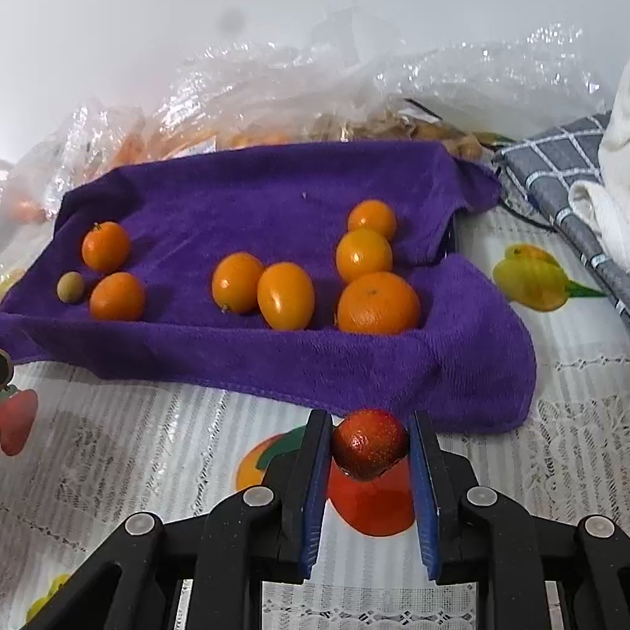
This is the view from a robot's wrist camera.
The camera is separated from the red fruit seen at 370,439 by 4.1 in.
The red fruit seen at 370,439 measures 0.8 in across.
